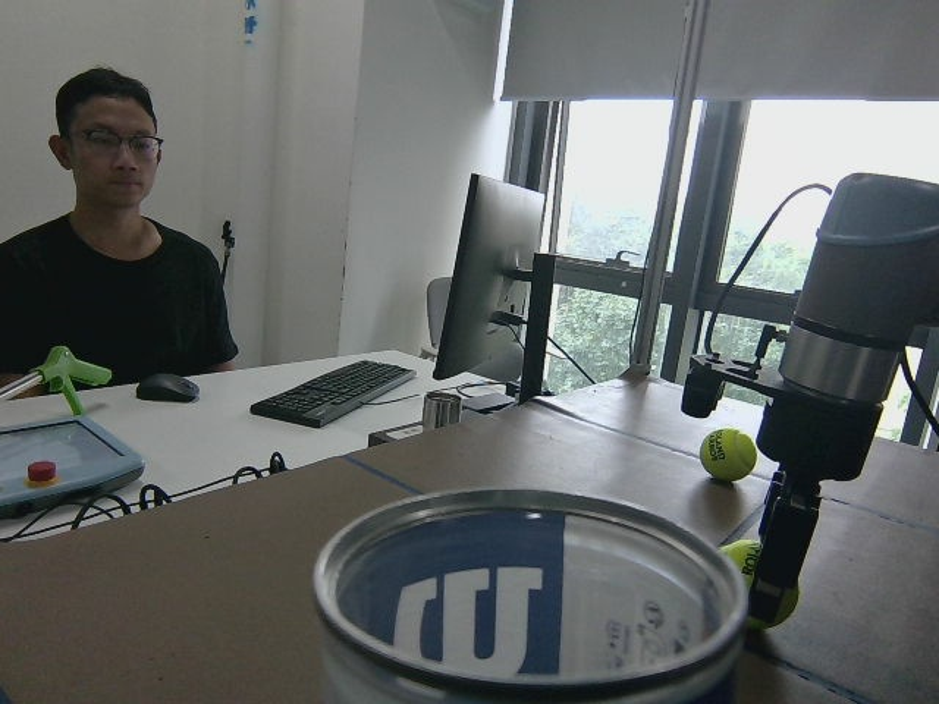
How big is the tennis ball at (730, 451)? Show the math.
Actual span ≈ 6.3 cm
Opposite edges: (710, 472), (746, 435)
Span in the image = √((746 - 710)² + (472 - 435)²) = 52 px
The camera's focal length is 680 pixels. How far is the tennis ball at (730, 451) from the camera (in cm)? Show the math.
Distance = focal length × actual span / span in the image = 680 × 6.3 / 52 = 82.4 cm
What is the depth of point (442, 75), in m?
2.616
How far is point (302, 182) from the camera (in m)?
2.494
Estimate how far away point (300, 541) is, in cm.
59.4
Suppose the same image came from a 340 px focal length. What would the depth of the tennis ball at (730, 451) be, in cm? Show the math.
Distance = focal length × actual span / span in the image = 340 × 6.3 / 52 = 41.2 cm
